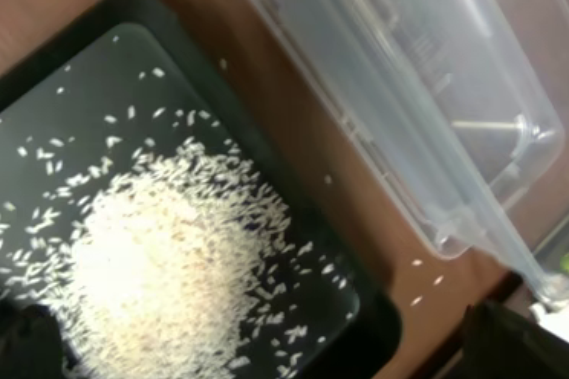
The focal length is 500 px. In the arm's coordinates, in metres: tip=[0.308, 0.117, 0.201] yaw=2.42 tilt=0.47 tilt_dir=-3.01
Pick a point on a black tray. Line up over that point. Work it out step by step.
Black tray: at (78, 83)
Spot straight below the gripper: (142, 175)
Offset right in the image ~ -0.034 m
Offset up in the image ~ 0.052 m
Image right, in the arm's axes = (cos(yaw), sin(yaw)) = (cos(2.42), sin(2.42)) = (-0.751, 0.661)
Image up, in the arm's axes = (-sin(yaw), cos(yaw)) = (-0.661, -0.751)
Move = offset right * image right + offset up * image up = -0.034 * (-0.751, 0.661) + 0.052 * (-0.661, -0.751) = (-0.009, -0.062) m
Goal = tip + move = (0.308, 0.117) + (-0.009, -0.062) = (0.299, 0.055) m
Length of the move = sqrt((-0.009)**2 + (-0.062)**2) = 0.063 m
Lined up to begin with (within 0.02 m)? 0.063 >= 0.02, so no
